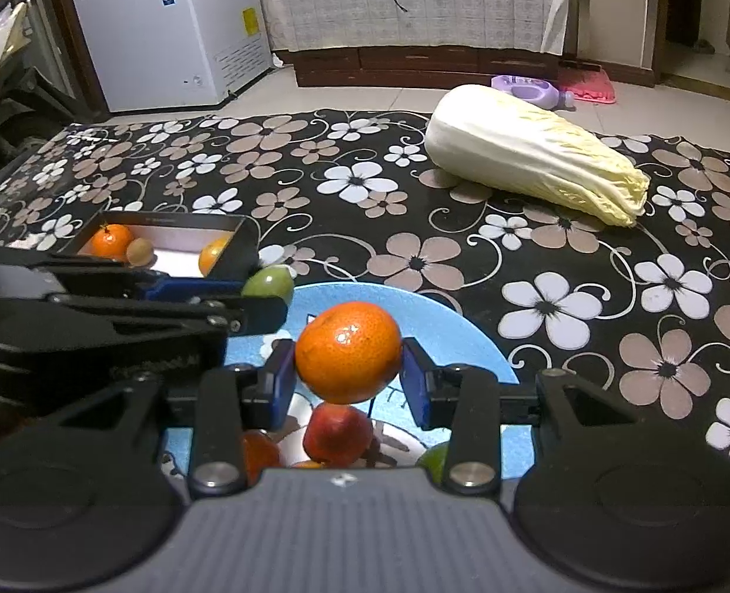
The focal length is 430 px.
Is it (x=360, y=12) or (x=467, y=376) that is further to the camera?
(x=360, y=12)

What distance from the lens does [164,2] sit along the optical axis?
1.421m

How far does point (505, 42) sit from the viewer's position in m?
1.405

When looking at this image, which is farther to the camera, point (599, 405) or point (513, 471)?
point (513, 471)

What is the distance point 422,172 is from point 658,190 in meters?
0.247

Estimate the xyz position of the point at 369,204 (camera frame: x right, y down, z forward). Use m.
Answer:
(0.004, -0.083, 0.388)

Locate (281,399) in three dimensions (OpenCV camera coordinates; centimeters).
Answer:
(-2.0, 2.5, 10.3)

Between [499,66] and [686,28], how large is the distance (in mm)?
1995

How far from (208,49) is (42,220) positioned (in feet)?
5.036

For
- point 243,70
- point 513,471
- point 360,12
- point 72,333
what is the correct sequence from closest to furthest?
1. point 72,333
2. point 513,471
3. point 360,12
4. point 243,70

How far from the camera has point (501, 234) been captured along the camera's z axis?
13.41 inches

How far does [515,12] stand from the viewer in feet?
4.264

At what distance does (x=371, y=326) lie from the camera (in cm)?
13.2

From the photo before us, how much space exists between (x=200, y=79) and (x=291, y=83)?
45.2 centimetres

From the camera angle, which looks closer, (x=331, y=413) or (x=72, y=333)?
(x=72, y=333)

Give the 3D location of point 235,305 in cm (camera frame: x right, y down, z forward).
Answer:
(-5.7, 0.5, 18.9)

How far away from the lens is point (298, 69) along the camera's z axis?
1792 millimetres

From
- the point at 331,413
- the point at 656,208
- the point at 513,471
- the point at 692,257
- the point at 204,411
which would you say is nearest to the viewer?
the point at 204,411

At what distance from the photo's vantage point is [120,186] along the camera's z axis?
0.480 metres

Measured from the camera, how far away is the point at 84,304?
0.421 feet

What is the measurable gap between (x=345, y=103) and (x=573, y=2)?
110.1 centimetres

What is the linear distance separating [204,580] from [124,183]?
1.832 ft

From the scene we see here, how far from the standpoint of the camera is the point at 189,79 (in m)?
1.708
